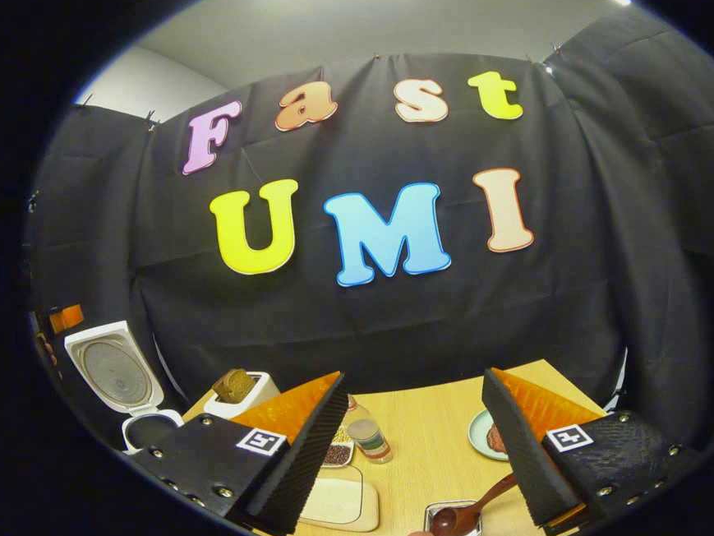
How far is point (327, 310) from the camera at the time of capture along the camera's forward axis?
82.7 cm

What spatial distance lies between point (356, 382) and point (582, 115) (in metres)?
1.539

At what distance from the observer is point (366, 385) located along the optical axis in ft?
2.693

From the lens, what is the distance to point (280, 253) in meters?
0.834

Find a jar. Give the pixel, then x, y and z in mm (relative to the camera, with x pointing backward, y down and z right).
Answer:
(370, 441), at (-388, 358, 3)

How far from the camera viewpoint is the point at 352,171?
0.806 metres

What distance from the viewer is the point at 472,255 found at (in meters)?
0.752

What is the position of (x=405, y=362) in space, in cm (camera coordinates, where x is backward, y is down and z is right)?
(-79.7, 35.1, 14.6)

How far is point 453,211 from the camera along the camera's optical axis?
76.0 centimetres

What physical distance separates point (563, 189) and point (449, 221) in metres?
0.468

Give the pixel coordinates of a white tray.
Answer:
(338, 501)

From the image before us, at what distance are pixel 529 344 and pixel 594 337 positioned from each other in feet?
1.018

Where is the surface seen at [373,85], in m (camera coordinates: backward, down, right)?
(-0.796, -0.797, 0.015)

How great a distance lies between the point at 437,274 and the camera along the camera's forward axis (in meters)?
0.772

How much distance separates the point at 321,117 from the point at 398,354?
0.972m

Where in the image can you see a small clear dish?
[453, 525]

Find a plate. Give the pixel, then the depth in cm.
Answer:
(480, 433), 41.2 cm

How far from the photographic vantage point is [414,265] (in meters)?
0.779
